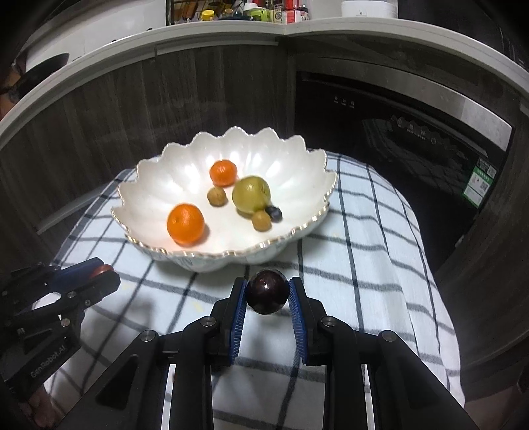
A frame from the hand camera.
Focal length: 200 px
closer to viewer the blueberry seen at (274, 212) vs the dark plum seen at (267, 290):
dark plum
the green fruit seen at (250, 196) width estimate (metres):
0.047
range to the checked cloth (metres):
0.209
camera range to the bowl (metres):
0.301
